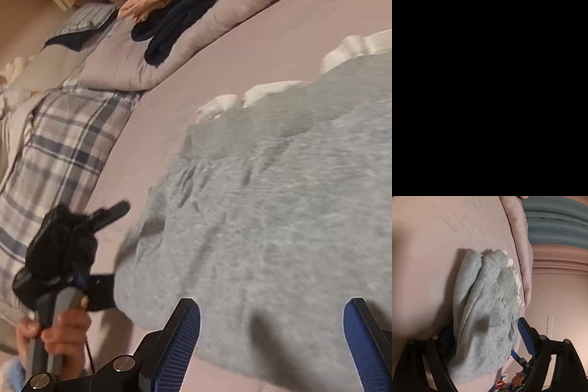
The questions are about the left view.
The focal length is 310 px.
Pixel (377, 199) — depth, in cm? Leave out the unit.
13.4
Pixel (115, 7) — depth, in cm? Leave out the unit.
128.3
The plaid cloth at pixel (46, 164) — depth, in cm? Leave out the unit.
77.5
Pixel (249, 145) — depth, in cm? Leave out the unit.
24.6
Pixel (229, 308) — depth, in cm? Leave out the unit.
16.9
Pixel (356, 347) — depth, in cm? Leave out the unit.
8.6
